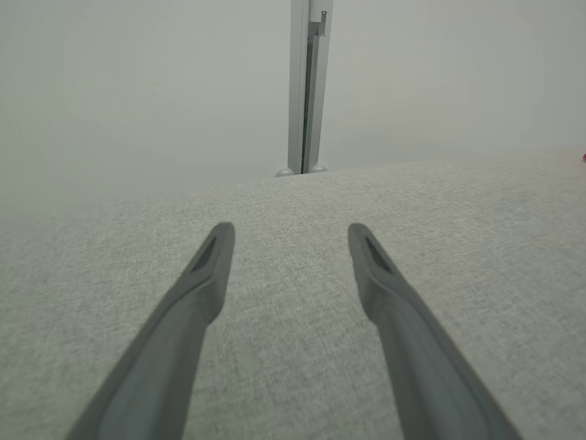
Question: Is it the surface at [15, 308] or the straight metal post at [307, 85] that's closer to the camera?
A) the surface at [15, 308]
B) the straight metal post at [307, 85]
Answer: A)

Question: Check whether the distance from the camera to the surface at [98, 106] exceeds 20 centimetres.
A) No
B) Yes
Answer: B)

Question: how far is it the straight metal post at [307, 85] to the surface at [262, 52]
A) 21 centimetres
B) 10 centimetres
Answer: B)

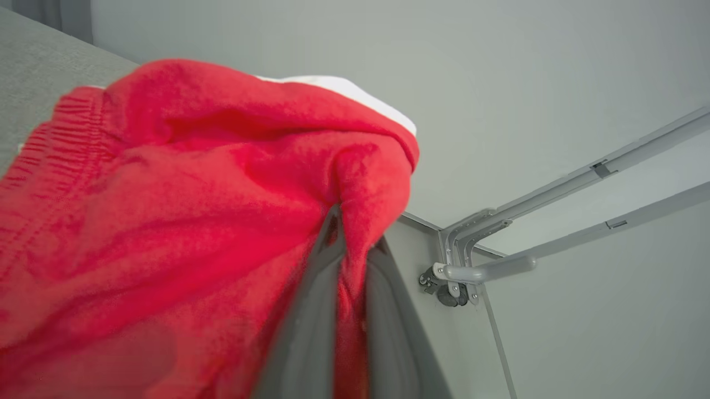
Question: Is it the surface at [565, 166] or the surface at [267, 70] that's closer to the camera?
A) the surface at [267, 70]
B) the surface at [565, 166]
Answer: A)

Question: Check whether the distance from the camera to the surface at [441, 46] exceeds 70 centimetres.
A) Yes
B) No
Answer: B)

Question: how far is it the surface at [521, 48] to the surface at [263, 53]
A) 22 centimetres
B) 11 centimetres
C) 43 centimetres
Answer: C)

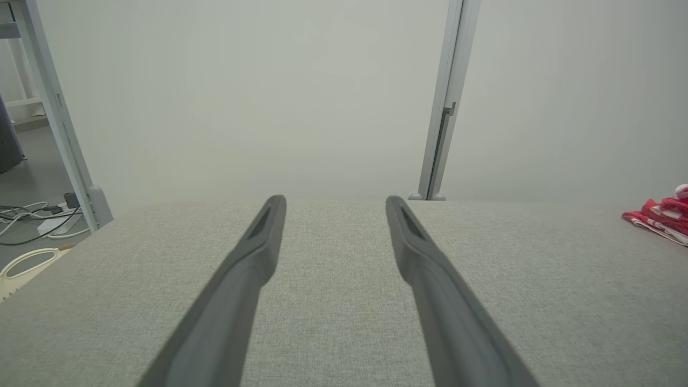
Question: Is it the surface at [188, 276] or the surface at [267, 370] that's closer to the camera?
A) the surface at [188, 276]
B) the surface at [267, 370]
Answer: B)

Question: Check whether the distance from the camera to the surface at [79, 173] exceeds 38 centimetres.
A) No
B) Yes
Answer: B)

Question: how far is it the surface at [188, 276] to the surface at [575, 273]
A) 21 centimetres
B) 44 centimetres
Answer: B)

